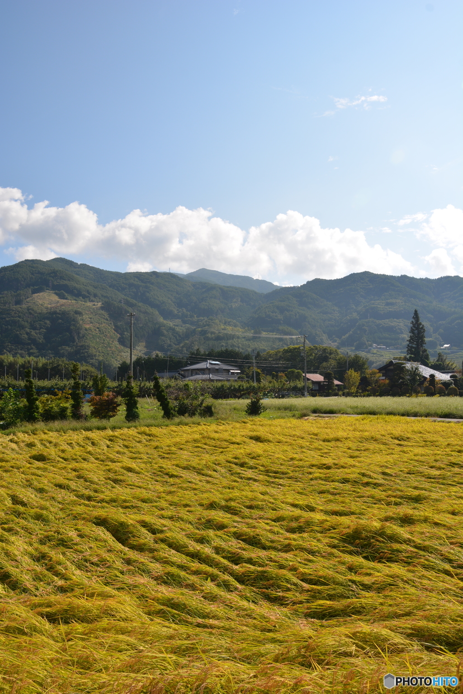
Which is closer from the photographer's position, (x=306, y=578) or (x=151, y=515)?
(x=306, y=578)

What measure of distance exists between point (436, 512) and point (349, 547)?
5.67 ft

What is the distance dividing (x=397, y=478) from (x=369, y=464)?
893mm

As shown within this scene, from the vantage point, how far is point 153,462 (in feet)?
27.8

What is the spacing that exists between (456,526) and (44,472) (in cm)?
667

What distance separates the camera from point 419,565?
3.72 metres

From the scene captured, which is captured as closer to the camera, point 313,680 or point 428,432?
point 313,680

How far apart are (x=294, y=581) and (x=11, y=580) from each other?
97.4 inches

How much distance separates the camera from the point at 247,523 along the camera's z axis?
15.6ft

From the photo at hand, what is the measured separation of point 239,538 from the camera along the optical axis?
14.5 ft

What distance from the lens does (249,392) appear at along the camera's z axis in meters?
41.9

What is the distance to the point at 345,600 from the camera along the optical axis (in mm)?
3078

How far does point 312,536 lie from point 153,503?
2310 mm

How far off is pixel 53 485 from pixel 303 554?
4527 millimetres

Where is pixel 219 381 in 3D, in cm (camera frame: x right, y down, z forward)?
(-177, 524, 6112)

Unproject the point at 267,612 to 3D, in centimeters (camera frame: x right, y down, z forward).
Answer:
(27, 196, 293)

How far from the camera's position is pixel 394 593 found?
3139 millimetres

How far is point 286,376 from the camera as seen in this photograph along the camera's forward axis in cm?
7056

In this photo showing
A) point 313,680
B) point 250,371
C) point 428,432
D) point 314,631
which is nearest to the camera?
point 313,680

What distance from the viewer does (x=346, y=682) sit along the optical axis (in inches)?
81.6

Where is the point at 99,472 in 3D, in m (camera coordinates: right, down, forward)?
(-2.45, 2.32, 7.37)

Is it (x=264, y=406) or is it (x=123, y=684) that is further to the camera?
(x=264, y=406)

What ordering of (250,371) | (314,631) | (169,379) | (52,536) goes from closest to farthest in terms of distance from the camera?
(314,631), (52,536), (169,379), (250,371)
